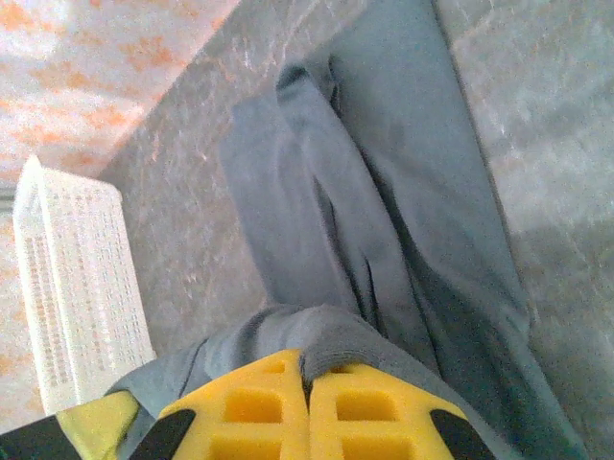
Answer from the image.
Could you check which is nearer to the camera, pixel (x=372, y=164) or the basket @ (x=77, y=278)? Pixel (x=372, y=164)
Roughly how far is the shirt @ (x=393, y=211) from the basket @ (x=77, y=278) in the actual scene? 40.4 centimetres
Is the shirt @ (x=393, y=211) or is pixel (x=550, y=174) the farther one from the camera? The shirt @ (x=393, y=211)
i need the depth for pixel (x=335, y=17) 26.3 centimetres
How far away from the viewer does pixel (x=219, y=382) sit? 7.3 centimetres
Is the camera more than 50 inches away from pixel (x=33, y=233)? Nope
